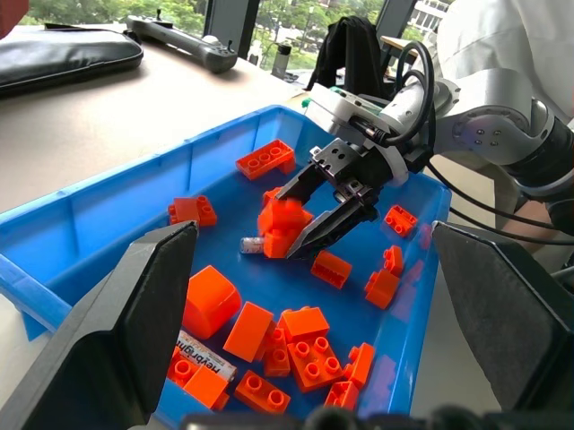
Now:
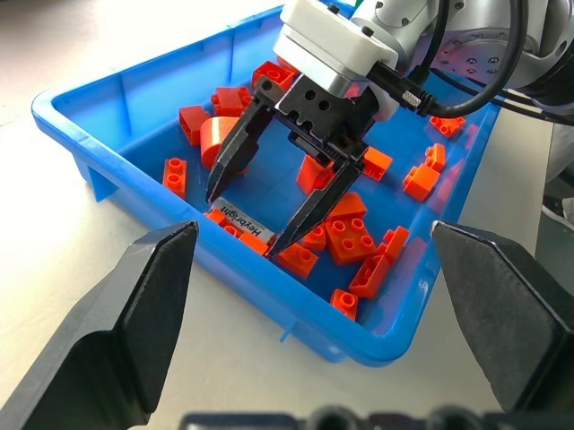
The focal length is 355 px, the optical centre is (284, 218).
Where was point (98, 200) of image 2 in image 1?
[30, 339]
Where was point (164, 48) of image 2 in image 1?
[120, 168]
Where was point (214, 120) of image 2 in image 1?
hidden
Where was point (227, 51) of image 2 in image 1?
[185, 164]
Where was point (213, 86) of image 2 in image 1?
[171, 198]
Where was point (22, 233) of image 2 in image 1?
out of view
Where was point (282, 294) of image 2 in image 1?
out of view
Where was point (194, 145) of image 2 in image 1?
hidden
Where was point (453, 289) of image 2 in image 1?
on the gripper
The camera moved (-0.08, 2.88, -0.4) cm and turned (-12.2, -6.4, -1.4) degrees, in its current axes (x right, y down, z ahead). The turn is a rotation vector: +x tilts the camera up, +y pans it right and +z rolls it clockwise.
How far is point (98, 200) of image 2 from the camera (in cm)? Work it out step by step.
Match in image 1: (30, 339)
Lens distortion: small
Without the rotation = (30, 339) rotated by (12.2, 6.4, 1.4) degrees = (93, 249)
Shift in y = 249 - 200 = 49 px
Pixels from centre = 249 - 218 = 31 px
Depth = (focal length * move down - pixels from centre * move ahead) / shift = (355 * 2.88 - 31 * (-0.4)) / 49 = (1022.4 - (-12.4)) / 49 = 1034.8 / 49 = 21.1 cm
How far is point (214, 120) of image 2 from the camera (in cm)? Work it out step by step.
Match in image 1: hidden, so can't triangulate
Depth by eye ~ 24.6 cm
